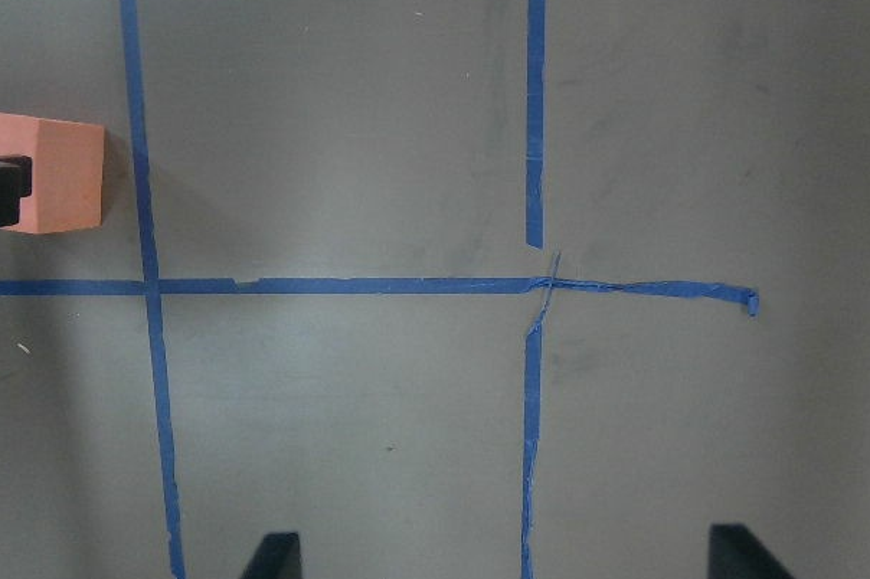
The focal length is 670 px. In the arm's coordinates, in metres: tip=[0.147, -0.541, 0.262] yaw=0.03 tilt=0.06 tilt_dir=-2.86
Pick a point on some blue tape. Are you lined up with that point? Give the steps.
Blue tape: at (535, 115)
Where the gripper would land: (499, 344)
Error right in the image ≈ 0.023 m
Error up in the image ≈ 0.137 m
Image right, in the arm's axes = (cos(yaw), sin(yaw)) = (cos(0.03), sin(0.03)) = (1.000, 0.030)
Image up, in the arm's axes = (-sin(yaw), cos(yaw)) = (-0.030, 1.000)
Move = error right × image right + error up × image up = 0.023 × (1.000, 0.030) + 0.137 × (-0.030, 1.000) = (0.019, 0.138) m
Goal = tip + move = (0.147, -0.541) + (0.019, 0.138) = (0.166, -0.403) m
Distance to move = √(0.019² + 0.138²) = 0.139 m
Lined up (within 0.02 m)? 0.139 ≥ 0.02, so no
